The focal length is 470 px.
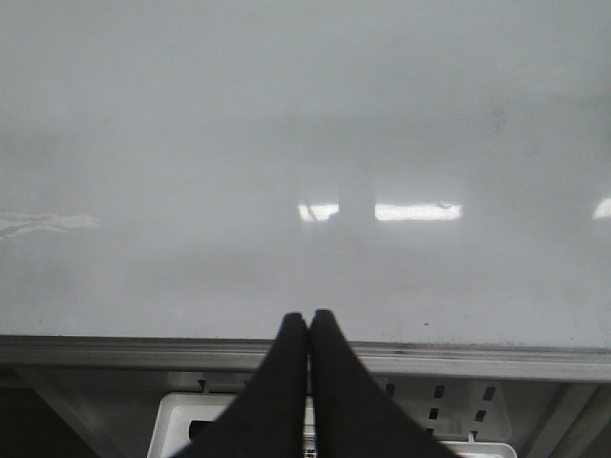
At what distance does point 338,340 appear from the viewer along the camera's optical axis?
9.6 centimetres

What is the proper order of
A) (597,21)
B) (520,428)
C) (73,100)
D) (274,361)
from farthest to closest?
(520,428) > (73,100) > (597,21) > (274,361)

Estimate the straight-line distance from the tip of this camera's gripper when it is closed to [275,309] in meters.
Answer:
0.164

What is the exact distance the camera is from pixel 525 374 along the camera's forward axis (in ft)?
0.856

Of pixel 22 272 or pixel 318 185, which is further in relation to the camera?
pixel 22 272

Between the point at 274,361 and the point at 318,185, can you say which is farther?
the point at 318,185

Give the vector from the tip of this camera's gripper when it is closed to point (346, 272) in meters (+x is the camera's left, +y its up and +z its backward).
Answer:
(-0.021, 0.001, -0.154)

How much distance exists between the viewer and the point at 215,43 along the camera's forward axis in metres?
0.266

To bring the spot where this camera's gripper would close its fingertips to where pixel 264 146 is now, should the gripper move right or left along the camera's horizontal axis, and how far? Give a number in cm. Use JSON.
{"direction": "left", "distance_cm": 2.6}

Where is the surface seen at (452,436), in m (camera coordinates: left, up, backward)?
(-0.133, -0.203, -0.440)

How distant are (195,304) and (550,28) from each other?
24.9 cm

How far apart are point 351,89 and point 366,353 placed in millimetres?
152

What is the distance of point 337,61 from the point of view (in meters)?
0.259

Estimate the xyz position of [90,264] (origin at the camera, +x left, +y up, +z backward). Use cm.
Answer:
(13.4, -2.8, -28.8)

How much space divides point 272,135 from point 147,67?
0.270 feet

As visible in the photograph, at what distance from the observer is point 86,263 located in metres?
0.288

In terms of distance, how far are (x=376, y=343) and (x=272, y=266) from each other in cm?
7.5

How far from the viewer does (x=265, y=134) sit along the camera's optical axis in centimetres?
26.8

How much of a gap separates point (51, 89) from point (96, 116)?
0.032 metres

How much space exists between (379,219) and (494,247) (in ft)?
0.212

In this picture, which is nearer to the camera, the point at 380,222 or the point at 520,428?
the point at 380,222

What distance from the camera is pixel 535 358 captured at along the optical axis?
0.262 m

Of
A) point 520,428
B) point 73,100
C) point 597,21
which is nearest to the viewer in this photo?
point 597,21

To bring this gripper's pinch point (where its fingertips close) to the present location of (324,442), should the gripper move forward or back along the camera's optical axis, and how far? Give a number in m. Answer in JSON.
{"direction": "back", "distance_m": 0.053}

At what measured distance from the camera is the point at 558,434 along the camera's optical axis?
0.407 m

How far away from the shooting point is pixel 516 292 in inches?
10.32

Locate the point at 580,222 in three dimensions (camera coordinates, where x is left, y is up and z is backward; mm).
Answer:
(-147, -2, -255)
